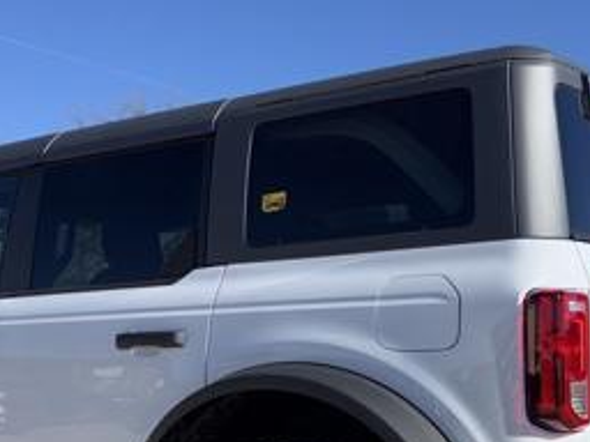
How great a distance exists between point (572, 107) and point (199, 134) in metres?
1.25

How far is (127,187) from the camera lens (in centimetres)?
398

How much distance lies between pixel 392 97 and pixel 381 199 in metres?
0.32

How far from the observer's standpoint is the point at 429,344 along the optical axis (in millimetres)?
2980

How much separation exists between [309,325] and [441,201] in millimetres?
528

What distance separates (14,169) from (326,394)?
1942 mm

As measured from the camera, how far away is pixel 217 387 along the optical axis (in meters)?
3.25

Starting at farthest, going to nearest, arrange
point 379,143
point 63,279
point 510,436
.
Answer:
1. point 63,279
2. point 379,143
3. point 510,436

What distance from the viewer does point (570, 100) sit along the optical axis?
132 inches

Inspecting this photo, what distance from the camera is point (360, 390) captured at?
300cm

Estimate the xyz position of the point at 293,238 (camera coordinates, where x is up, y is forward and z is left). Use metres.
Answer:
(-0.06, 3.42, 0.01)

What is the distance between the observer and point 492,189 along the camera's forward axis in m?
3.05

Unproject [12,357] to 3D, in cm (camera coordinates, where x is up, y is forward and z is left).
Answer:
(-50, 388, 104)

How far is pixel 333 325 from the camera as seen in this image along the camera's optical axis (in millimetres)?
3153

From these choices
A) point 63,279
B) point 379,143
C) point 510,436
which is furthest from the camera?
point 63,279

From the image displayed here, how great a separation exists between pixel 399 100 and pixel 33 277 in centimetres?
161

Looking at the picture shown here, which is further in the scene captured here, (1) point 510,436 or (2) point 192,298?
(2) point 192,298

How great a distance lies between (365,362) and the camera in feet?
10.1

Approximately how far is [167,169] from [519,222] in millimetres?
1409

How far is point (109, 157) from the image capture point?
4061 millimetres

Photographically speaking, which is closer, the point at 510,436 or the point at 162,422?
the point at 510,436

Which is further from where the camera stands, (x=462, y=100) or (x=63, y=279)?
(x=63, y=279)

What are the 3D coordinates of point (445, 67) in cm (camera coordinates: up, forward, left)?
(45, 328, -44)
